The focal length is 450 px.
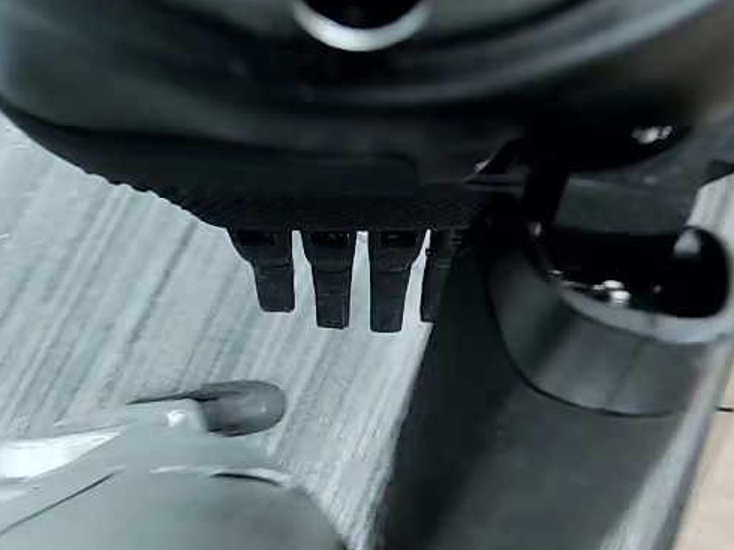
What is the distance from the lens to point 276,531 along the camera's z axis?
0.105 m

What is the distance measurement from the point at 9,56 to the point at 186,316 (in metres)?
0.507

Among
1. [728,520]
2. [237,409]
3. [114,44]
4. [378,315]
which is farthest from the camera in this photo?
[728,520]

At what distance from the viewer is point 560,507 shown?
0.211 feet

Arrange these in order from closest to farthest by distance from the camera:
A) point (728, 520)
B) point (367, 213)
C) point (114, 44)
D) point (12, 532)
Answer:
point (114, 44)
point (367, 213)
point (12, 532)
point (728, 520)

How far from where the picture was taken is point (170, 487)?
4.70 inches

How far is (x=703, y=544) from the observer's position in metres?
0.603

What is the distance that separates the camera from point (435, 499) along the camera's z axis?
71mm

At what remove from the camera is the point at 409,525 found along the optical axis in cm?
7.7

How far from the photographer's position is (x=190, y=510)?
0.108 metres

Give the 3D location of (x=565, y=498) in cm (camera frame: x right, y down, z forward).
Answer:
(2.9, 3.2, 6.3)

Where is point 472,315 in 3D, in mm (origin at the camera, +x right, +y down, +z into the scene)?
(14, 6, 60)

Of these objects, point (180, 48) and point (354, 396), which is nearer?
point (180, 48)

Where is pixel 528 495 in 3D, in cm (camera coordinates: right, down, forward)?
(2.3, 3.2, 6.4)

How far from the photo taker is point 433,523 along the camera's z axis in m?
0.072

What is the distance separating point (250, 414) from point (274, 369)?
6.2cm

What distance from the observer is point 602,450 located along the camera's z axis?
0.190 ft

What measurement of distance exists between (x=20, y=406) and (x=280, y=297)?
0.483m

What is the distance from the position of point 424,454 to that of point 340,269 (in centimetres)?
8.8

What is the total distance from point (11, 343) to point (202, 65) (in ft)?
1.888

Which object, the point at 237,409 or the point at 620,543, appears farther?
the point at 620,543

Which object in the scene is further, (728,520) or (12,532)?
(728,520)

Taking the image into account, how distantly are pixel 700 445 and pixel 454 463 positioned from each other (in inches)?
31.41
